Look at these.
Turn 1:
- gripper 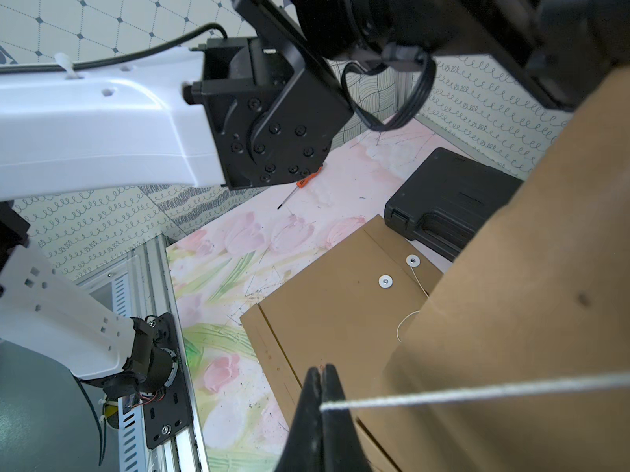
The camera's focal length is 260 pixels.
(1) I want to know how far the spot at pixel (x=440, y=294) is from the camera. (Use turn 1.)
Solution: about 95mm
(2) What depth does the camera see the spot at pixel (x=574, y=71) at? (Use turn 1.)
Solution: about 63mm
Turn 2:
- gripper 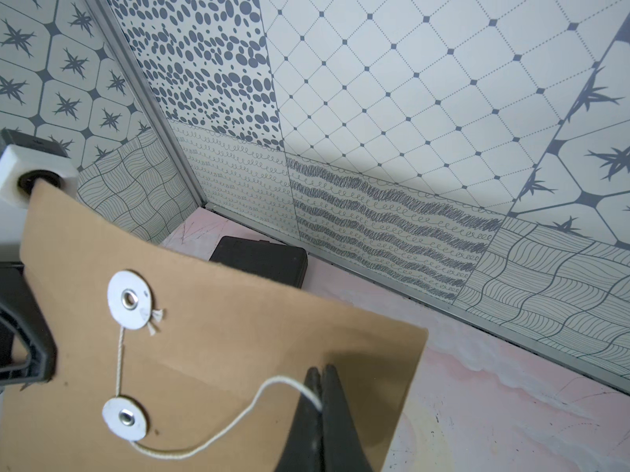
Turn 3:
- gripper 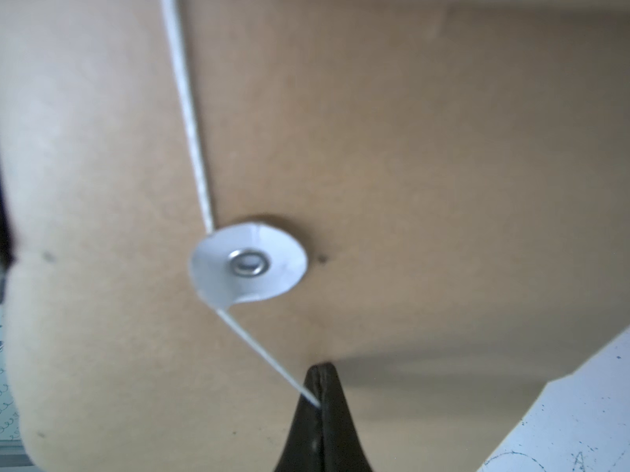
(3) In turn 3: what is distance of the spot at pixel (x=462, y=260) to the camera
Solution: about 72mm
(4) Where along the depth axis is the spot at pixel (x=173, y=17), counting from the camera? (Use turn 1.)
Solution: about 409mm
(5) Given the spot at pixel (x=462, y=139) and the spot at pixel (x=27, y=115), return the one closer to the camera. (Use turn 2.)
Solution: the spot at pixel (x=462, y=139)
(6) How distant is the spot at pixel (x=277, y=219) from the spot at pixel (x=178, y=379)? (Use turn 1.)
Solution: about 340mm
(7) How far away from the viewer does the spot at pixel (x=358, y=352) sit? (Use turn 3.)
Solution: about 94mm
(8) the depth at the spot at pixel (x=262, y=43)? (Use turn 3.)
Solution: about 43mm
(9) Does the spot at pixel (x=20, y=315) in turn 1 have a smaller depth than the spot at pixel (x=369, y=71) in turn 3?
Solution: no
